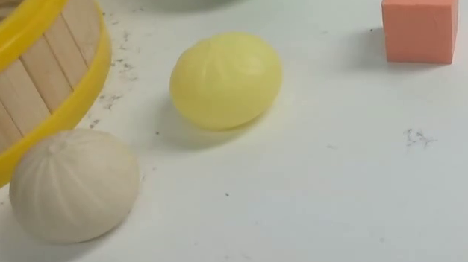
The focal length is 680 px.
Input: Which of the orange cube at (420,0) or the yellow bun could be slid left, as the camera sees it, without getting any closer to the other? Return JSON.
Output: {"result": "the yellow bun"}
Input: In image coordinates where x increases rightward, what sign, positive or negative, does the horizontal displacement from the yellow bun to the orange cube at (420,0) have? Return JSON.
Output: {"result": "positive"}
